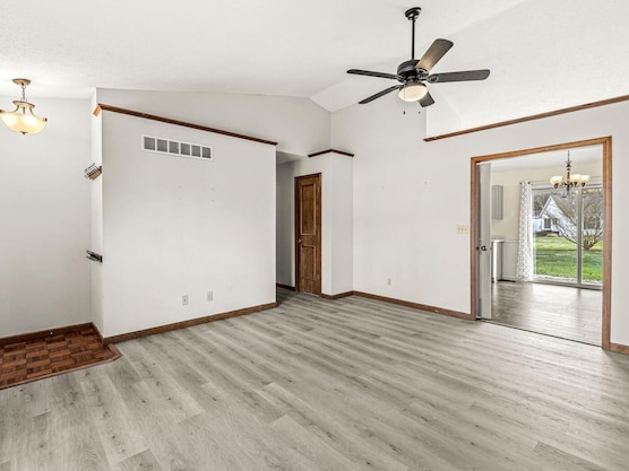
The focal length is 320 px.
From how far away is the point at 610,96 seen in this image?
11.4 ft

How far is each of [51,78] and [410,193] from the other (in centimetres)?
468

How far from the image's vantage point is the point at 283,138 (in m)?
5.60

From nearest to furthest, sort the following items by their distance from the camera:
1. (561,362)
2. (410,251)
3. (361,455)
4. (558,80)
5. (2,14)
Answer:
1. (361,455)
2. (2,14)
3. (561,362)
4. (558,80)
5. (410,251)

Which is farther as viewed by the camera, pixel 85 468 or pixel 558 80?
pixel 558 80

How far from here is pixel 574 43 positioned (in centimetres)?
317

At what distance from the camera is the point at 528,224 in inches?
295

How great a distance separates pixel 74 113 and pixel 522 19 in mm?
5342

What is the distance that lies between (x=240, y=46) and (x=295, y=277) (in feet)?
13.9

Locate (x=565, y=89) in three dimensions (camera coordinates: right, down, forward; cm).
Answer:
(303, -176, 369)

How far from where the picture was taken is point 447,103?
15.5ft

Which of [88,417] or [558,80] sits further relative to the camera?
[558,80]

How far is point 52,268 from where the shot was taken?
4.26 m

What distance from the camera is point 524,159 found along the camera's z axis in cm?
638

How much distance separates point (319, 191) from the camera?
5862 mm

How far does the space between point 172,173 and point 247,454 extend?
341 cm

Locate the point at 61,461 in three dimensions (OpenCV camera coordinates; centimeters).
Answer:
(-145, 130, 194)

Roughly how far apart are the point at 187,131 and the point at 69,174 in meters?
1.57

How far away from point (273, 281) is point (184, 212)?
1751mm

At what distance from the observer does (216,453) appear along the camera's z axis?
76.7 inches

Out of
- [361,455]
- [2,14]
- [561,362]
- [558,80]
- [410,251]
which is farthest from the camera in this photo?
[410,251]

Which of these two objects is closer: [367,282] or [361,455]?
[361,455]

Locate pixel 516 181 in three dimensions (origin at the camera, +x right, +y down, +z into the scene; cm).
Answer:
(505, -136, 770)
